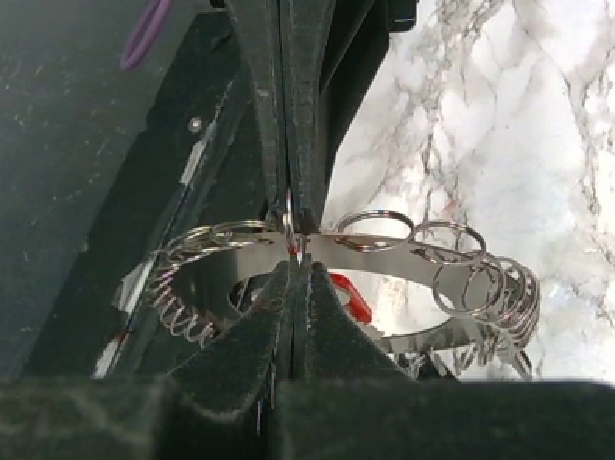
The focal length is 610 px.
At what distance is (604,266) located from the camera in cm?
32.8

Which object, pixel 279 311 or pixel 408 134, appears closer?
pixel 279 311

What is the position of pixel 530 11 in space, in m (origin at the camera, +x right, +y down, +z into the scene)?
(0.156, -0.153, 0.415)

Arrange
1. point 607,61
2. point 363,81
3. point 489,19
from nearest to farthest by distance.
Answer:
1. point 363,81
2. point 607,61
3. point 489,19

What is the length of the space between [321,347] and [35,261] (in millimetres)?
404

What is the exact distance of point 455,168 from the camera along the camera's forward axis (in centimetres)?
38.0

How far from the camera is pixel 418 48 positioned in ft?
1.41

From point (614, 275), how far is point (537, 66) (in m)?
0.15

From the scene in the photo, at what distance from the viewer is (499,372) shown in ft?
1.05

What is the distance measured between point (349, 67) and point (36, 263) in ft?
1.10

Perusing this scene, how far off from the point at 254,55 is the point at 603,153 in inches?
10.84

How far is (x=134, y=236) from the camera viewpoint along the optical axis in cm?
42.8

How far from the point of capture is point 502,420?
0.109 ft

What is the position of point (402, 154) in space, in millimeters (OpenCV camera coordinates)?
(62, -49, 396)

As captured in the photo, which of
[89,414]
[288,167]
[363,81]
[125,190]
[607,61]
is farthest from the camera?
[125,190]

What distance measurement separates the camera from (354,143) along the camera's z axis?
1.346 feet

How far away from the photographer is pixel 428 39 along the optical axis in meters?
0.43

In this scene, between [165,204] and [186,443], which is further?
[165,204]

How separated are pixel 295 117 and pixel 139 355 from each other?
0.899ft

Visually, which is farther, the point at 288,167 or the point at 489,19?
the point at 489,19

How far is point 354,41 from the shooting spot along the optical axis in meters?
0.19

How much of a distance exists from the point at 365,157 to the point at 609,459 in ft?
1.24

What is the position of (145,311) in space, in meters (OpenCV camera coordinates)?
(-0.104, 0.052, 0.401)
